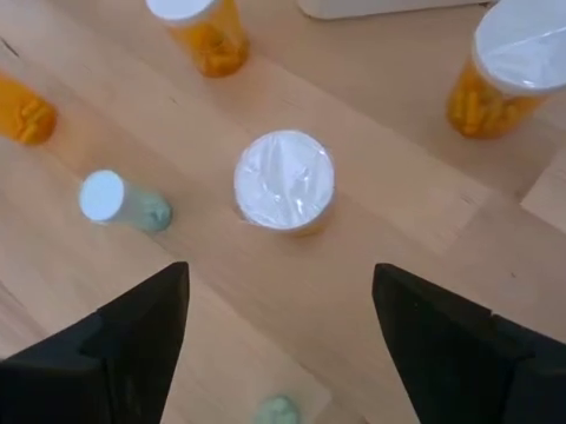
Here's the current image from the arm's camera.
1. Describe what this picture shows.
A view from above shows several orange and pale green bottles, with two black gripper fingers at the bottom of the picture.
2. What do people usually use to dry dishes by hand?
a dish towel
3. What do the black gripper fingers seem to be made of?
They seem to be made of plastic or rubber.
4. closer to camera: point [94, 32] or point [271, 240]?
point [271, 240]
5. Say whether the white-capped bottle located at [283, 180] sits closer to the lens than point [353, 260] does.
yes
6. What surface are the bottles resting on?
a wooden surface
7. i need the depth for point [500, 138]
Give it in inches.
8.8 inches
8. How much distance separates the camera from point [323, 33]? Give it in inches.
9.9 inches
